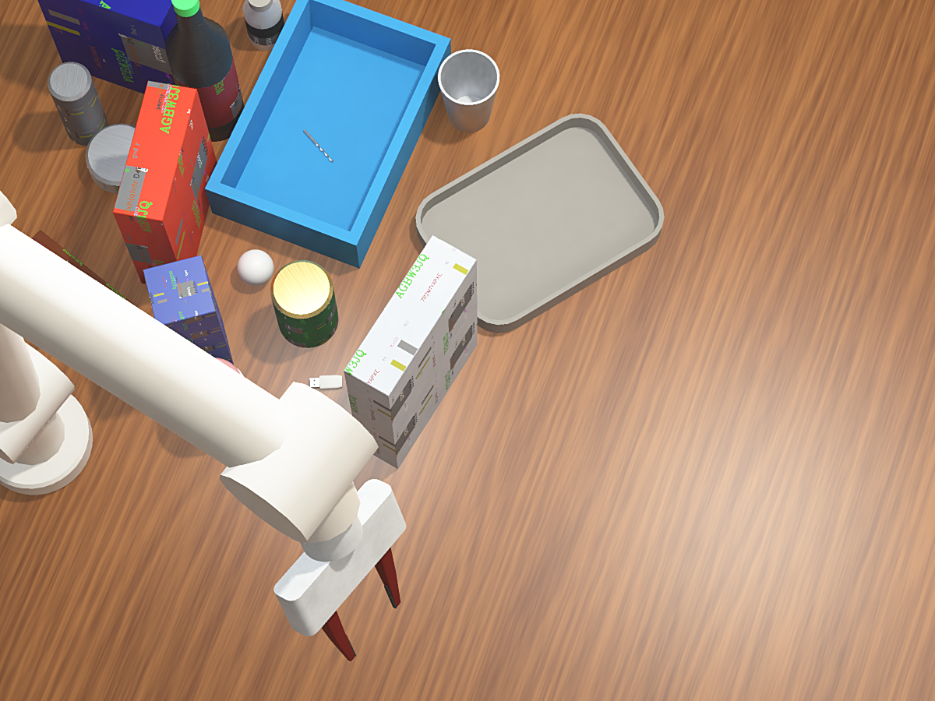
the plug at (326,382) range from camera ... 260 centimetres
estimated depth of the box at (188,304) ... 242 centimetres
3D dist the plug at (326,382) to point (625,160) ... 46 centimetres
